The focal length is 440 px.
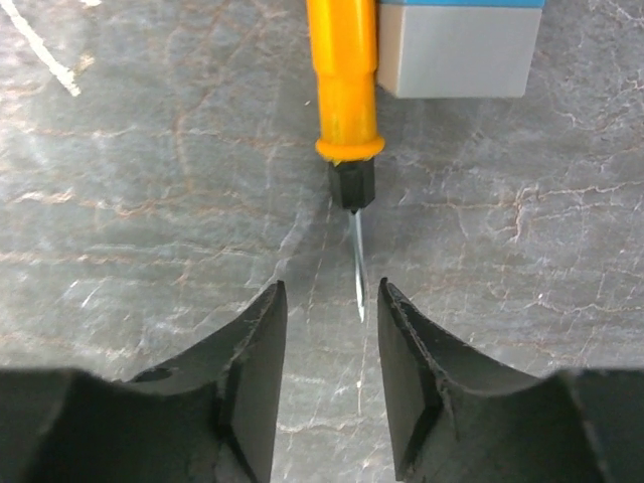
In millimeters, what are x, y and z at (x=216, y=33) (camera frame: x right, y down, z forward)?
(-28, -55, 116)

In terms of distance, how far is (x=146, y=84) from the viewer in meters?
0.120

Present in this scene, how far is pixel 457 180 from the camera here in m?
0.146

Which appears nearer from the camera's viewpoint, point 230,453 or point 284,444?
point 230,453

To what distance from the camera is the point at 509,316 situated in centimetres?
18.1

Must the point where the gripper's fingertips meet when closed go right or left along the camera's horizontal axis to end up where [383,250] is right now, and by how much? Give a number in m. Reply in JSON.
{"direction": "right", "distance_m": 0.019}

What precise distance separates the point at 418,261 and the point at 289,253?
0.157 feet

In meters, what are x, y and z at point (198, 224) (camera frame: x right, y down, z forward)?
(-0.040, -0.005, 0.144)

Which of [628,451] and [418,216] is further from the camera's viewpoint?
[418,216]

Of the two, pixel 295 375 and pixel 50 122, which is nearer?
pixel 50 122

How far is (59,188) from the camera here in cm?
13.2

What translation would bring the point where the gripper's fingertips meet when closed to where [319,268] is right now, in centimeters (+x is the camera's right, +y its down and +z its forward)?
(-0.4, -0.8, 0.8)

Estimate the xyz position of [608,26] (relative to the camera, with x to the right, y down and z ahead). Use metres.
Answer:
(0.086, -0.064, 0.126)

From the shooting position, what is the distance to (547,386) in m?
0.036

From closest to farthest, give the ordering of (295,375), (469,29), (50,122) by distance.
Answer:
(469,29), (50,122), (295,375)

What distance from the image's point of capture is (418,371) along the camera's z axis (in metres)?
0.076

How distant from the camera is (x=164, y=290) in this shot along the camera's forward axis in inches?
6.08

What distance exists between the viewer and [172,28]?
11.4 centimetres

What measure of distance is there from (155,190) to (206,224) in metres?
0.019

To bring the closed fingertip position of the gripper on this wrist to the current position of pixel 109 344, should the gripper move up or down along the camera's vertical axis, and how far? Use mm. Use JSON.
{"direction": "down", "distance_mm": 21}

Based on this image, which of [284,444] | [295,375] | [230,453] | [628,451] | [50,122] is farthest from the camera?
[284,444]

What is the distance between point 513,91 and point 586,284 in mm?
113

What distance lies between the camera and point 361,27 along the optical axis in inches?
4.08

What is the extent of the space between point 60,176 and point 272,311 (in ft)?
0.249

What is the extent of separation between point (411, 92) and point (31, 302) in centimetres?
14.1

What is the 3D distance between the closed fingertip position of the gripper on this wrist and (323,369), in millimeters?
50

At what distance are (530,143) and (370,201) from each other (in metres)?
0.059
